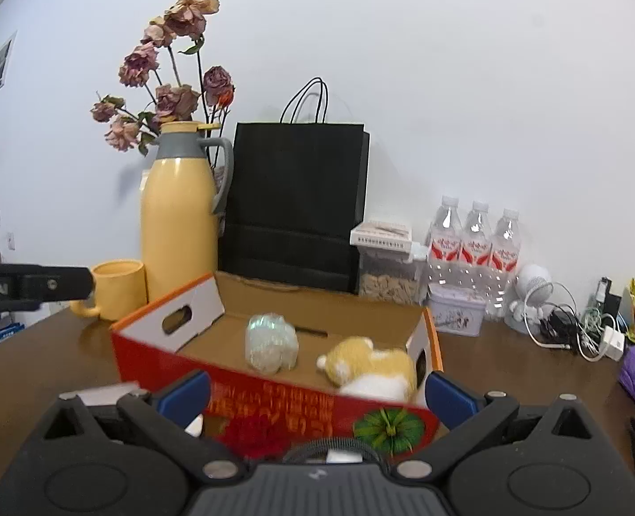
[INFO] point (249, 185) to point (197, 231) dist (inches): 5.9
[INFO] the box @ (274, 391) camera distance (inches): 9.9
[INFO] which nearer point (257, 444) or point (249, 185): point (257, 444)
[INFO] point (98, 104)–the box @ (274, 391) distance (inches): 28.7
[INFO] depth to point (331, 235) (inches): 22.8
